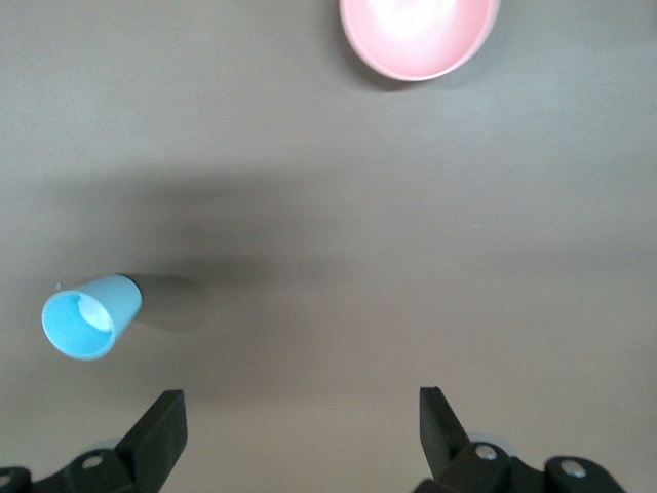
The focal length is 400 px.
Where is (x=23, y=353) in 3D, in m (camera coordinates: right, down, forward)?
(-0.406, 0.139, 0.519)

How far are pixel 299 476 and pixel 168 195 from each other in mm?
423

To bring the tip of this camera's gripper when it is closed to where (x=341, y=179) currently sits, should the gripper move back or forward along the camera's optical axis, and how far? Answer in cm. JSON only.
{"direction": "forward", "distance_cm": 27.8}

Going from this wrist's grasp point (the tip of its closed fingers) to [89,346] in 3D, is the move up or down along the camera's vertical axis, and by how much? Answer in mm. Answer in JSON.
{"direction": "down", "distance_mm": 48}

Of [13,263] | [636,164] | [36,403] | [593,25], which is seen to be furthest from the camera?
[36,403]

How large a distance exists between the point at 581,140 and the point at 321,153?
10.95 inches

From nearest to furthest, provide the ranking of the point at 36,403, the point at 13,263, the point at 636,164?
the point at 636,164 < the point at 13,263 < the point at 36,403

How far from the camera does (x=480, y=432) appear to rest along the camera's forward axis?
52.7cm

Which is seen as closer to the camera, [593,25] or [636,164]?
[593,25]

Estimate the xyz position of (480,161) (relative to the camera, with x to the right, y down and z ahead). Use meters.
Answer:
(0.163, -0.094, 0.430)

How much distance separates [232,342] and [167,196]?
196 mm

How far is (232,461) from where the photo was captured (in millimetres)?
557

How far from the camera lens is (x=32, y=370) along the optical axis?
52.5 centimetres

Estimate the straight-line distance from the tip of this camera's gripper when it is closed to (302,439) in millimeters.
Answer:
430

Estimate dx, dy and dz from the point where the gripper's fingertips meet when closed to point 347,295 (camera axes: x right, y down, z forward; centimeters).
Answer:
(3.1, -0.3, 31.6)

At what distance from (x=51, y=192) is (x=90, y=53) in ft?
0.53

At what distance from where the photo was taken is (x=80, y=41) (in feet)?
1.35

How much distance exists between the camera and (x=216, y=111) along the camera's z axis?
0.43m

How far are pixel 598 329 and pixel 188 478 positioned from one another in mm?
588

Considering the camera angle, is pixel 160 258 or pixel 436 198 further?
pixel 160 258

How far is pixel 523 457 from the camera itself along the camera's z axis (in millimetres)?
538

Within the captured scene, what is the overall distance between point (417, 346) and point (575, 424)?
244 millimetres

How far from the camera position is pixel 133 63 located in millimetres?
415

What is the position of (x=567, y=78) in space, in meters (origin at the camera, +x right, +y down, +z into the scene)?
(0.243, -0.174, 0.404)

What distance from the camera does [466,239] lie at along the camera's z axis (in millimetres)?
455

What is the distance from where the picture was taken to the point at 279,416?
0.53 m
